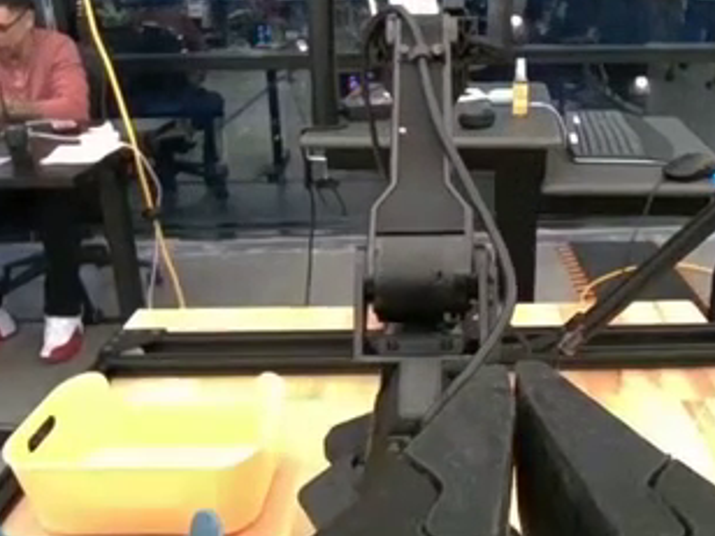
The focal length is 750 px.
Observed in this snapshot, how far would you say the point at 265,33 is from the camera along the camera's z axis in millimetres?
3433

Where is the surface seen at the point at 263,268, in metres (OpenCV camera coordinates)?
(-0.386, 0.000, 3.245)

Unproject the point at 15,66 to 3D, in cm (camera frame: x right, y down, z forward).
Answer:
(-102.8, -61.3, 239.9)

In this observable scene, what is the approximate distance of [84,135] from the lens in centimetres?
227.7

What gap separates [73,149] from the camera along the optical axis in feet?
7.03

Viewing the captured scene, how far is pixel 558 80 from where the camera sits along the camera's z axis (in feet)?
11.24

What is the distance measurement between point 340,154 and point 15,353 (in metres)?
1.90

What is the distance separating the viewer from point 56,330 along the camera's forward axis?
264.9 centimetres

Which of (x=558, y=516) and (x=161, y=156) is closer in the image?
(x=558, y=516)

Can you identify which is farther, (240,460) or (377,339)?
(240,460)

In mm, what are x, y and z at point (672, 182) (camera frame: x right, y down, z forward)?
(536, -147, 1228)

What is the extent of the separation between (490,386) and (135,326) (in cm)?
91.7

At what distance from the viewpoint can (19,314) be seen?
2990 mm

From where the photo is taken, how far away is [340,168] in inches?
52.23

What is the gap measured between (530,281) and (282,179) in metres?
2.39

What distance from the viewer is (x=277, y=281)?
121.01 inches

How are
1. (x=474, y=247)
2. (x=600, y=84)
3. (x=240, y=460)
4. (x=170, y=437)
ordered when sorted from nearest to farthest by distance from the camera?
(x=474, y=247) < (x=240, y=460) < (x=170, y=437) < (x=600, y=84)

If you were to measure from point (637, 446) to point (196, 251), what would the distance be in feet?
11.41

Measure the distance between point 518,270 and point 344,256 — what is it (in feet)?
6.51

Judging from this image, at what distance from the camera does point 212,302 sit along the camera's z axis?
293.9 cm

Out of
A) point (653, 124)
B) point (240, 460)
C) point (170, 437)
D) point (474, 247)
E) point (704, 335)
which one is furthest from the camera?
point (653, 124)

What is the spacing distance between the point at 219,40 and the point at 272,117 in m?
0.41
